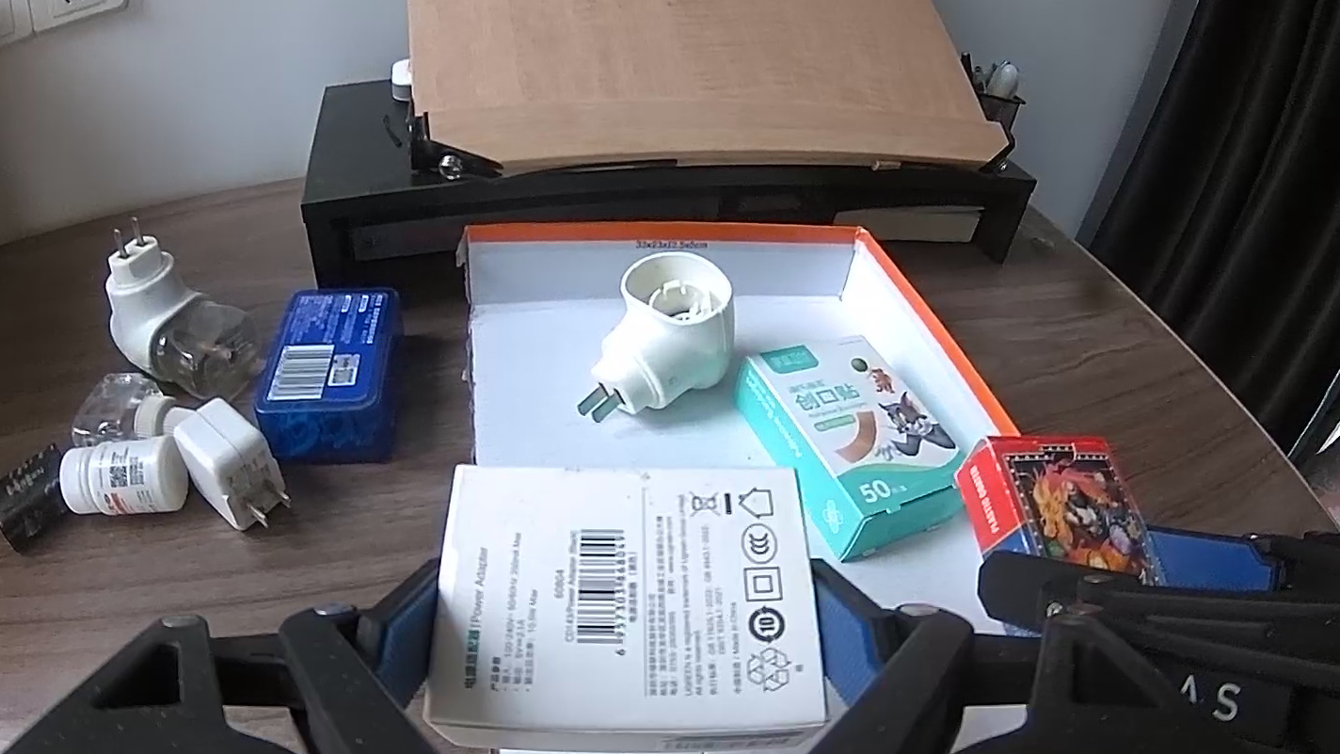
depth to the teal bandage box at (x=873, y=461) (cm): 28
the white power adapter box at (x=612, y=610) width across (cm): 7
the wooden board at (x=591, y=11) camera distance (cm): 37
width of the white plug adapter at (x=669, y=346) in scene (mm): 54
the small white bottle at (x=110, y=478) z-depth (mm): 237
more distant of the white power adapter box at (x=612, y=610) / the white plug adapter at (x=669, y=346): white plug adapter
